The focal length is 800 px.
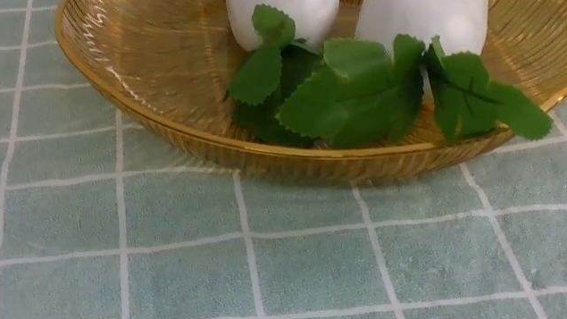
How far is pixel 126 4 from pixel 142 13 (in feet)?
0.03

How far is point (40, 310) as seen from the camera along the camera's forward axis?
278mm

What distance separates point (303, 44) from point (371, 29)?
0.04 metres

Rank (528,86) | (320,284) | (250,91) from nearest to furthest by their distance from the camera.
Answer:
(320,284)
(250,91)
(528,86)

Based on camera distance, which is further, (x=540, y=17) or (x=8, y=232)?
(x=540, y=17)

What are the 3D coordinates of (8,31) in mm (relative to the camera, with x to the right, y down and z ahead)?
(-146, -68, 426)

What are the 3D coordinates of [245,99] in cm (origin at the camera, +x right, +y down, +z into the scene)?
(-1.5, -2.5, 33.2)

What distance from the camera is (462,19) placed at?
1.116ft

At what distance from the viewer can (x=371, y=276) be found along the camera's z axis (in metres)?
0.29

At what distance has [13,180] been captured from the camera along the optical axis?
1.086 ft

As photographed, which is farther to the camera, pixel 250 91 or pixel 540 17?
pixel 540 17

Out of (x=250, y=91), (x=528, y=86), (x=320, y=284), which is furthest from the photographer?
(x=528, y=86)

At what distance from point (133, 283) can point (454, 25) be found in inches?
6.50

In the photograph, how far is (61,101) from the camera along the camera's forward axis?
376 mm

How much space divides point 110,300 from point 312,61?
13.6 cm

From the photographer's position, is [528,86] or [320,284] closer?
[320,284]

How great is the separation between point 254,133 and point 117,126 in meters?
0.06

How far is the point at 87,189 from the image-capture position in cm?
32.7

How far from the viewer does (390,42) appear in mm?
334

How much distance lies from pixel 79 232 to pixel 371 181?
119 millimetres

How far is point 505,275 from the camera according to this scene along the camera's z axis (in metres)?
0.30

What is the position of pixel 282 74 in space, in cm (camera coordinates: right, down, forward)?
(-0.1, -3.6, 34.1)

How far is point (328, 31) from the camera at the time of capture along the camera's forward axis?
38.1cm
